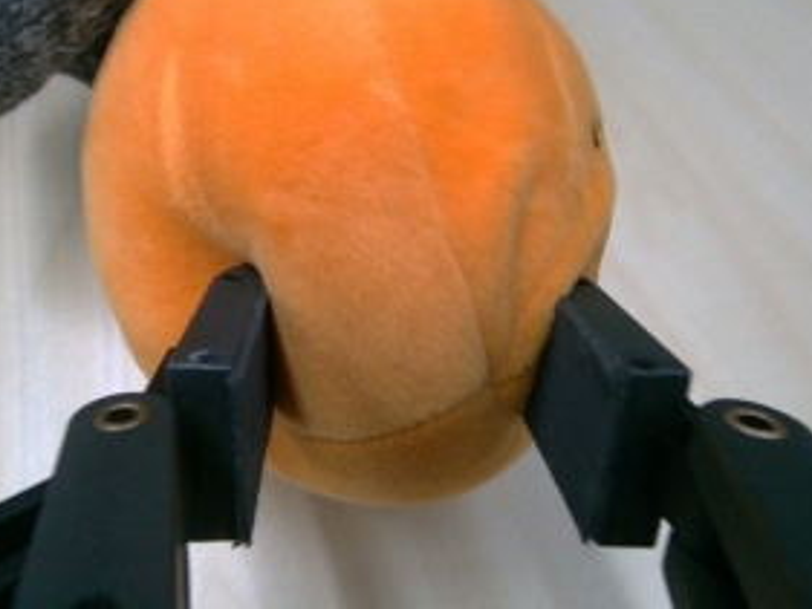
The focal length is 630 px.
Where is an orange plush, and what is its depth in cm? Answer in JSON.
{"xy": [345, 139], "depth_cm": 8.1}
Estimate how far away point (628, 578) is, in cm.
15.7
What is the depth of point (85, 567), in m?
0.048
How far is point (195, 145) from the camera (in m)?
0.088
